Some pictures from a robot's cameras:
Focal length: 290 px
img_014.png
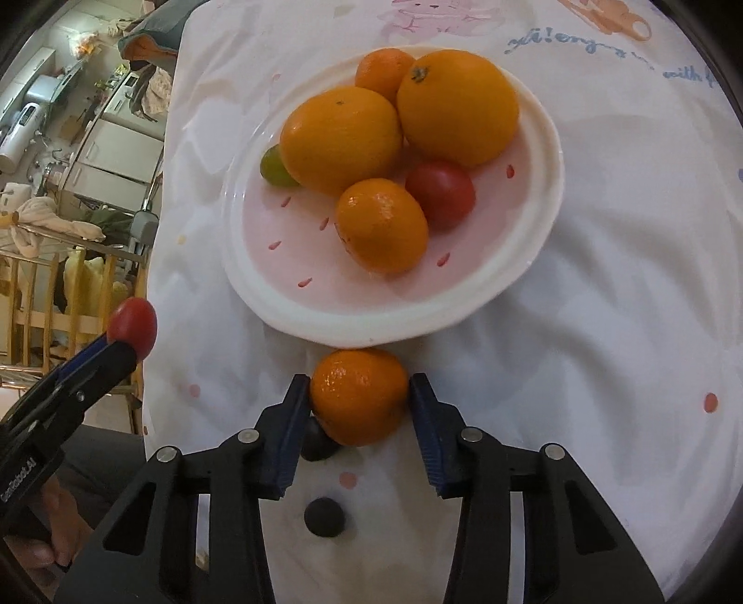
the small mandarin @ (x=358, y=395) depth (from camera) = 0.10 meters
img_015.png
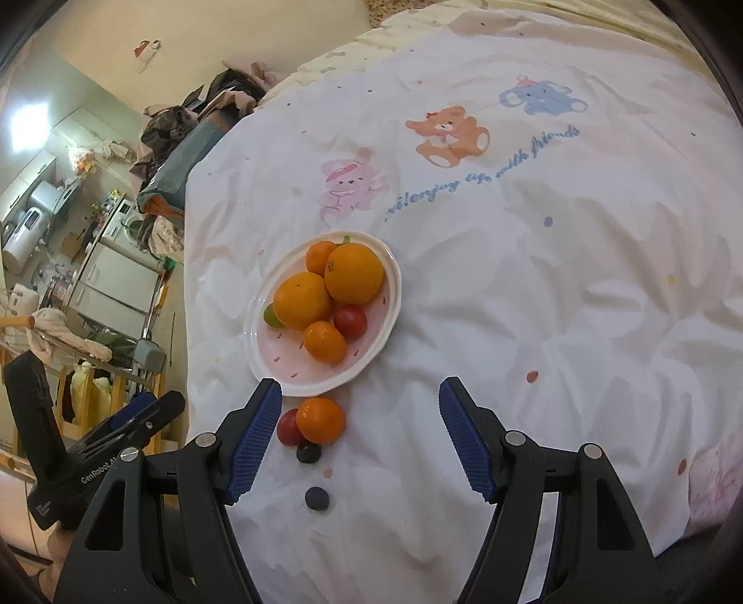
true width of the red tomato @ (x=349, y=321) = 0.03 meters
